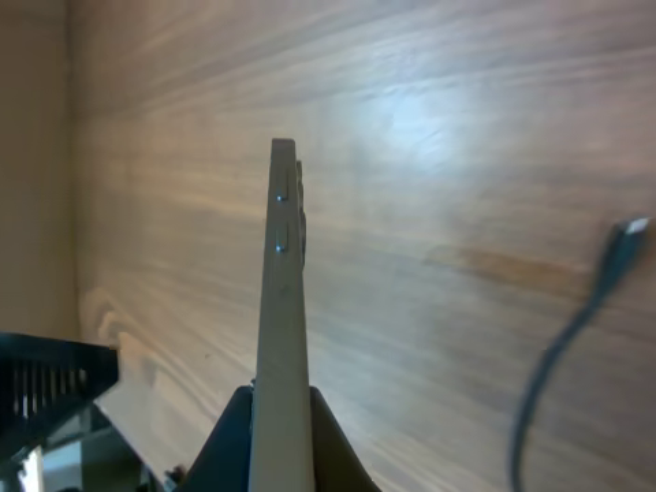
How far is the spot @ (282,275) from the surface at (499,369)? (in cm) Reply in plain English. My estimate is 21.8 cm.
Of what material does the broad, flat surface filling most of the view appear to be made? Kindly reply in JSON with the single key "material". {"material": "wood or wood-effect laminate"}
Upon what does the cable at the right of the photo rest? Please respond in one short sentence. The cable rests on a wood-grained surface.
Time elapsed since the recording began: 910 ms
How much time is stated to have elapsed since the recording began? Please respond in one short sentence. The stated elapsed time is 910 ms.
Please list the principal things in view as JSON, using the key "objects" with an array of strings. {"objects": ["wood-grained surface", "dark cable", "upright narrow grey object", "black slotted part", "dark gripper parts"]}
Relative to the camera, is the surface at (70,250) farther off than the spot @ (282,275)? yes
